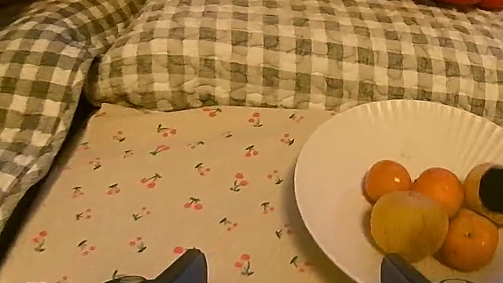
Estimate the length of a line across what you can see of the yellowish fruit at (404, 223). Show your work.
Physical size ≈ 5.0 cm
Opposite edges: (370, 214), (445, 236)
Size in the image = √((445 - 370)² + (236 - 214)²) = 78 px
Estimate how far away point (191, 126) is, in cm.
39.2
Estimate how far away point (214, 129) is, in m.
0.393
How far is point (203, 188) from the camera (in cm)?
34.3
